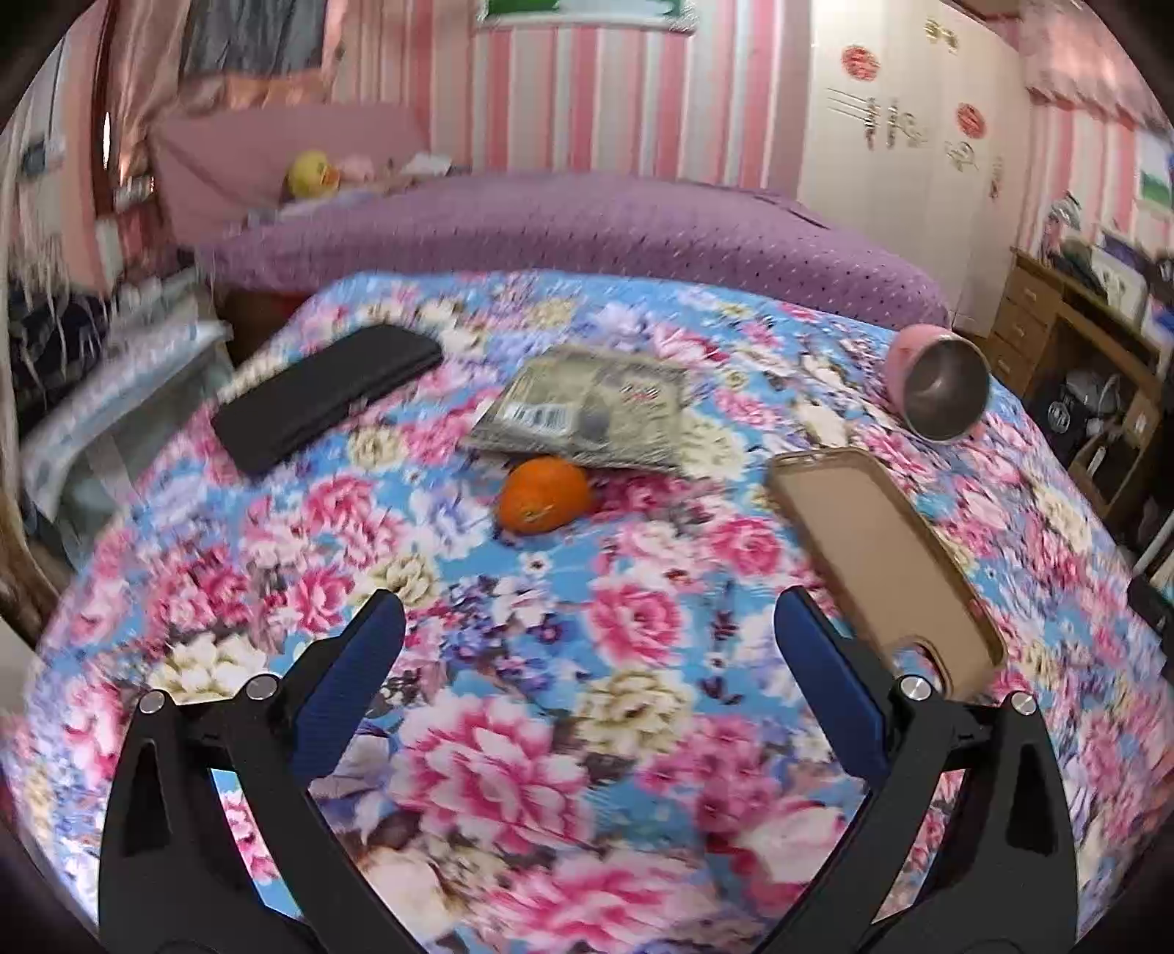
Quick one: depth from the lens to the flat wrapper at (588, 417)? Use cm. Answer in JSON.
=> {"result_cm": 22}
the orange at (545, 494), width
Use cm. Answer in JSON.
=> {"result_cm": 4}
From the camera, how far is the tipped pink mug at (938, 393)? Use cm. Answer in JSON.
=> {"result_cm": 27}
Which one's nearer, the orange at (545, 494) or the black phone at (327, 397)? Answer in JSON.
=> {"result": "orange"}
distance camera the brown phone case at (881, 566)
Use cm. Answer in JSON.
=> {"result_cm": 17}
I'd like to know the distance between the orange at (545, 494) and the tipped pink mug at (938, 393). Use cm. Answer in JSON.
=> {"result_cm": 31}
